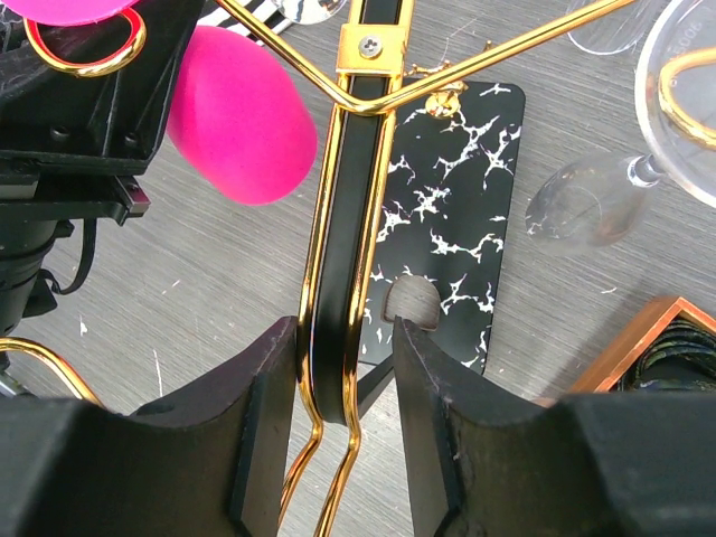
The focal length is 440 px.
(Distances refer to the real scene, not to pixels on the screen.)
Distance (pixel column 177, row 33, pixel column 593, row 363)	37.6 centimetres
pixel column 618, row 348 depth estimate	34.5 centimetres
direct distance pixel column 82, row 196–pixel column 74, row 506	18.8 centimetres
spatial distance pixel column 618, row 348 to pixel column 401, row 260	18.8 centimetres
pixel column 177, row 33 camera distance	18.3 centimetres
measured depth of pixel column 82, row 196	18.9 centimetres
